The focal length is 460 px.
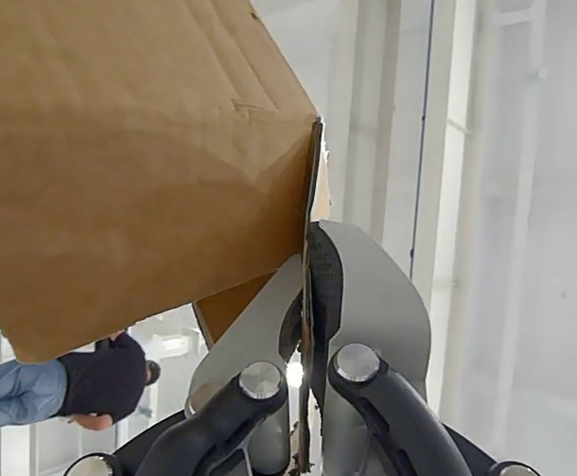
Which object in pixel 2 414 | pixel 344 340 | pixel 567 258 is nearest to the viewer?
pixel 344 340

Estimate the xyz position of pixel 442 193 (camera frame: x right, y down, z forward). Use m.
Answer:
(0.884, -0.242, 2.727)

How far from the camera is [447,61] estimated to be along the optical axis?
2.658 m

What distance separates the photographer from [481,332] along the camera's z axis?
304.8cm

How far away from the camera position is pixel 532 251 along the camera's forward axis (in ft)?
9.292

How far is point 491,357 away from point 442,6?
2266 mm

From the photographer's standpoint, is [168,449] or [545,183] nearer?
[168,449]

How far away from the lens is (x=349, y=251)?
115 mm

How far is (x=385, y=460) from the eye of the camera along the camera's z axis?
7.6 cm

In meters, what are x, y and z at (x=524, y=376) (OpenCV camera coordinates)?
(1.502, 0.929, 2.844)

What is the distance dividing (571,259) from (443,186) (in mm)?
920

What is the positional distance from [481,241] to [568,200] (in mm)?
620

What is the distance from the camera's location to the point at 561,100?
271.0 centimetres

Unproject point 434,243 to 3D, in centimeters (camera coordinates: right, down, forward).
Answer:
(84.6, 6.3, 274.9)

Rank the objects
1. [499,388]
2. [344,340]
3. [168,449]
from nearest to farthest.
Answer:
[168,449], [344,340], [499,388]

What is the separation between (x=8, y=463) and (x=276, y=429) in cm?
582.6

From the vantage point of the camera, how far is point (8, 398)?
2.461 meters

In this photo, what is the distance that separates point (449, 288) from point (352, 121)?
1.284 meters

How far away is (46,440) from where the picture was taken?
4.859m

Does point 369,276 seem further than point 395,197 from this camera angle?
No

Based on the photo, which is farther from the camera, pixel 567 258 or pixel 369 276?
pixel 567 258

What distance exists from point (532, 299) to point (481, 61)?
1557mm

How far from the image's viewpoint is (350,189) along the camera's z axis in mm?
3173
